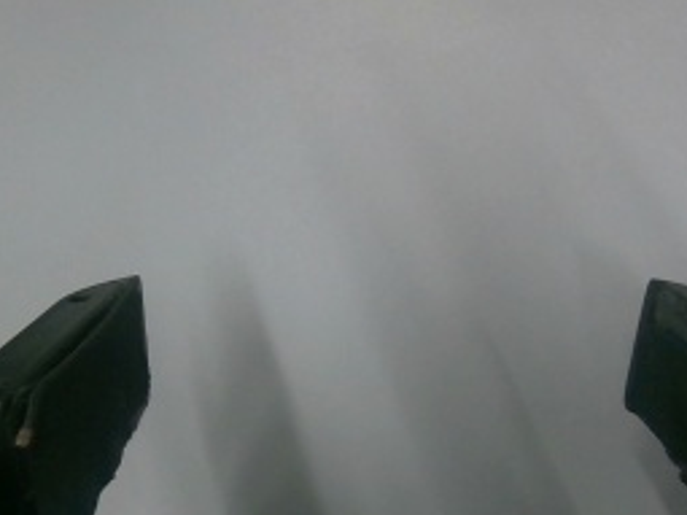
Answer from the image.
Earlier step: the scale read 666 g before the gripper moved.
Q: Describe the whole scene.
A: Two dark gripper fingers reach in from the lower left and the right edge, with an open gap between them. Behind them is a plain, pale grey surface with soft, darker shadowy streaks. No distinct object is visible between the fingers.
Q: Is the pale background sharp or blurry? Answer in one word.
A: Blurry
Q: Which of these is closer to the viewer: the spot at column 79, row 351 or the spot at column 365, row 157?
A: the spot at column 79, row 351
Q: Which of the spot at column 585, row 457 and the spot at column 569, row 106 is the camera farther from?
A: the spot at column 569, row 106
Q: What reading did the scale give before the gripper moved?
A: The scale read 666 g.
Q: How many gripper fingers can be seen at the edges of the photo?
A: Two gripper fingers can be seen.
